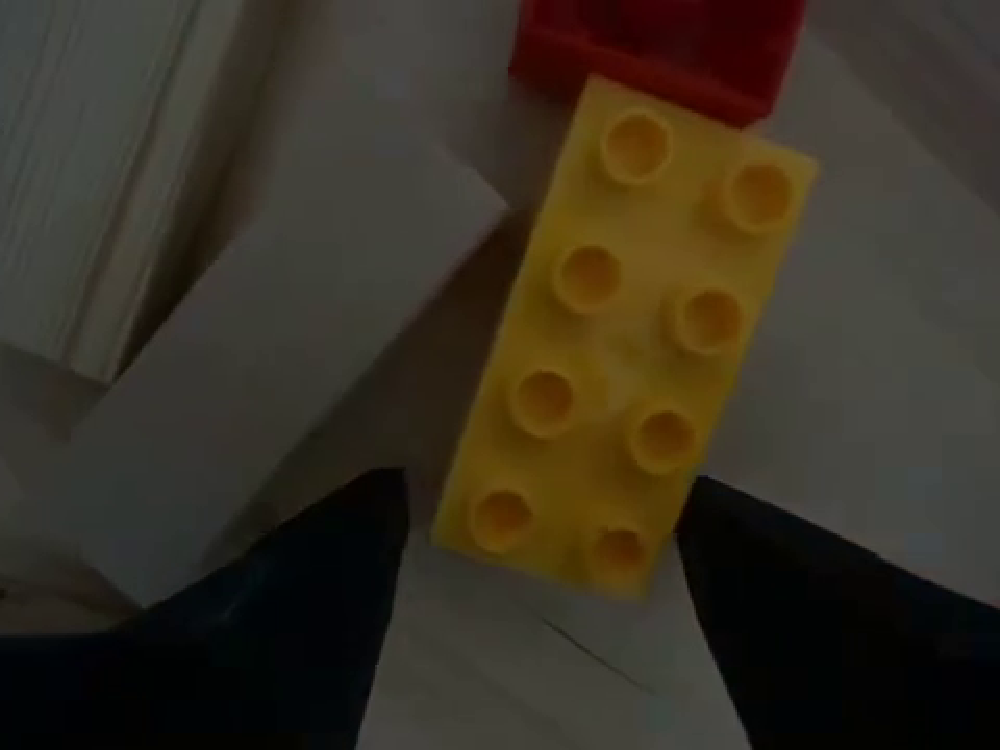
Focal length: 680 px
Direction to move the gripper sideways, away from the red block at (694, 51): left.
The red block at (694, 51) is the target; the vertical direction the yellow brick at (667, 221) needs to travel in the image is up.
The sideways direction that takes the gripper away from the yellow brick at (667, 221) is left.
